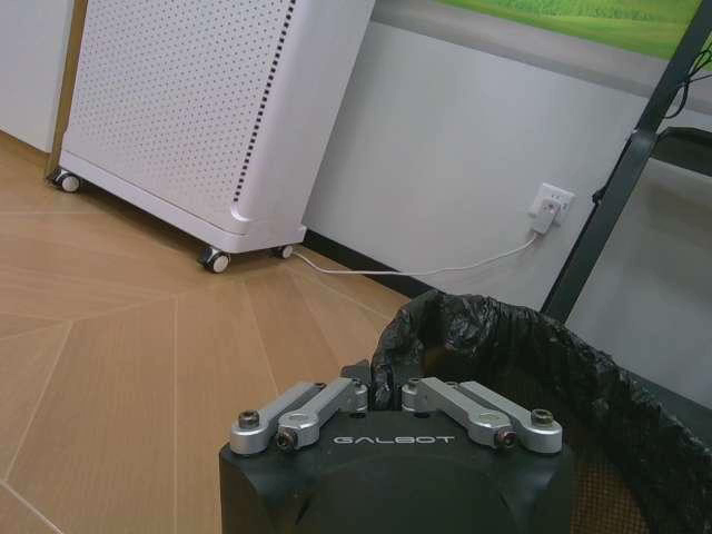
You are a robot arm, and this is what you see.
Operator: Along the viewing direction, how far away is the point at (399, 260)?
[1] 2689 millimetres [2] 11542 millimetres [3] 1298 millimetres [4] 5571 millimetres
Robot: 3
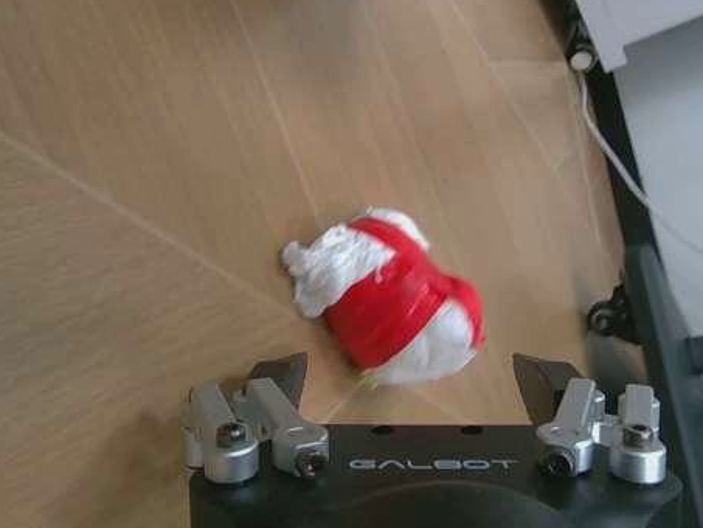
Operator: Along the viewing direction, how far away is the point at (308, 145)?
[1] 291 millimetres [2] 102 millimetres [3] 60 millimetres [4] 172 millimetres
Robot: 1
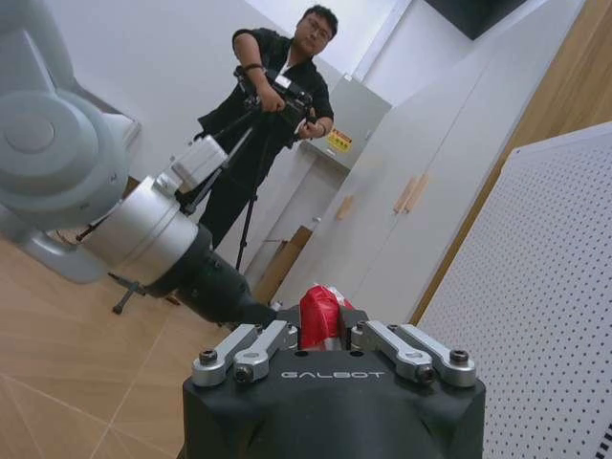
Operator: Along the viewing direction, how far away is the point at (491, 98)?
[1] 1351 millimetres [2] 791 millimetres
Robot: 1
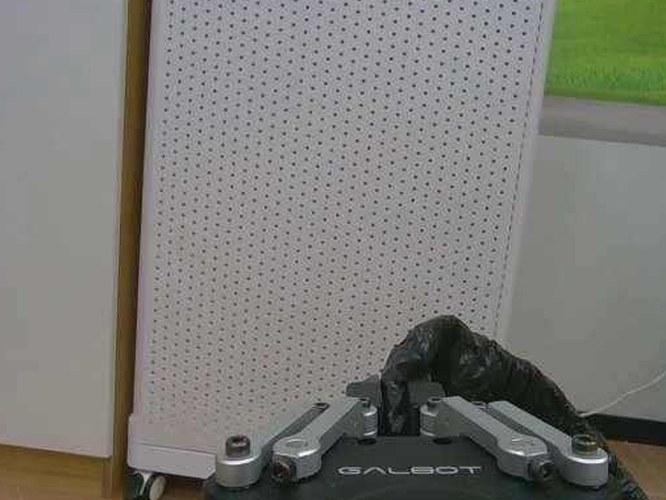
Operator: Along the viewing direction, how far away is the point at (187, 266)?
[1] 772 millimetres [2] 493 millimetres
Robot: 1
